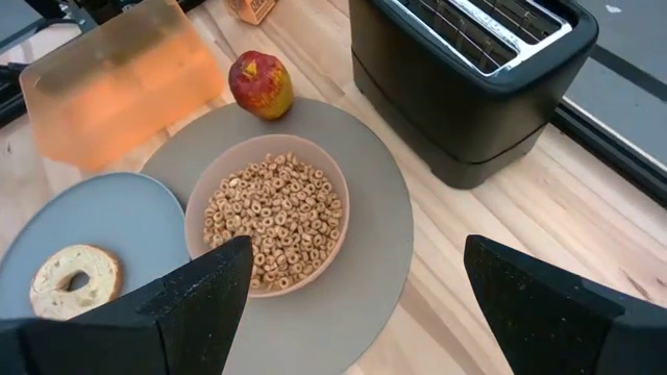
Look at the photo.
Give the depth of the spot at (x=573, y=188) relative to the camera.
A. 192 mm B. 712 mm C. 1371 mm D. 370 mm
D

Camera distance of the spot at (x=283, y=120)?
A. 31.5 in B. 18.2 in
B

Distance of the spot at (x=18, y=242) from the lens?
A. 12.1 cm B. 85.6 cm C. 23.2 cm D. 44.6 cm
D

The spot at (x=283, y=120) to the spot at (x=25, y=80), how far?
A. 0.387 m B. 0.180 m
A

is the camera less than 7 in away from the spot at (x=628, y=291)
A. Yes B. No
B

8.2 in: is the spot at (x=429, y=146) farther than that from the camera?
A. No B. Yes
B

